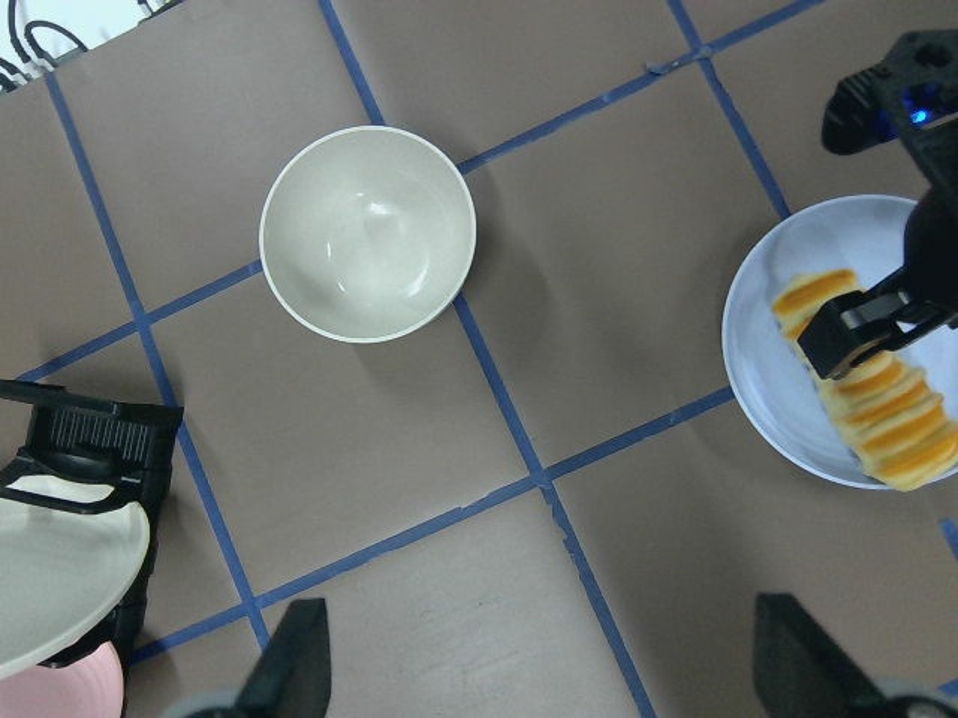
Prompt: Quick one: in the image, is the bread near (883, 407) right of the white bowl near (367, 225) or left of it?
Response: right

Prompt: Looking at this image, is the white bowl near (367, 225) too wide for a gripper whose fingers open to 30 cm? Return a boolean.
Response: false

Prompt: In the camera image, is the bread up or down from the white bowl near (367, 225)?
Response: down

